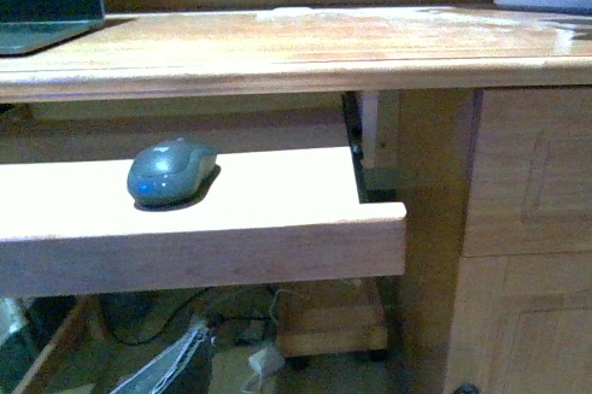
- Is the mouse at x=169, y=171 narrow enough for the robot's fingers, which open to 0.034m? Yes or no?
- No.
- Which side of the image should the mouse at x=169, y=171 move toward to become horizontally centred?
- Right.
